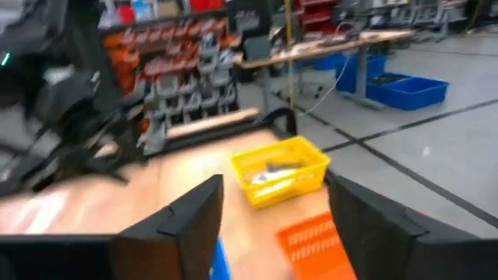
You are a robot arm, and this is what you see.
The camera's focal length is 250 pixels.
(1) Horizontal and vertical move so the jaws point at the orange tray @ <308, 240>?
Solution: The lateral and vertical move bringing the gripper in line with the orange tray @ <308, 240> is 6.1 cm to the right and 16.8 cm down.
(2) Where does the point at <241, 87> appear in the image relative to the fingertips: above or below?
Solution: The point at <241, 87> appears above the fingertips in the image.
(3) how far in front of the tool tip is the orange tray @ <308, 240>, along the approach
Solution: The orange tray @ <308, 240> lies ahead of the gripper tips, along the gripper axis, by 15.1 cm.
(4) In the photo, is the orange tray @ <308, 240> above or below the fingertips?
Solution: The orange tray @ <308, 240> appears below the fingertips in the photo.
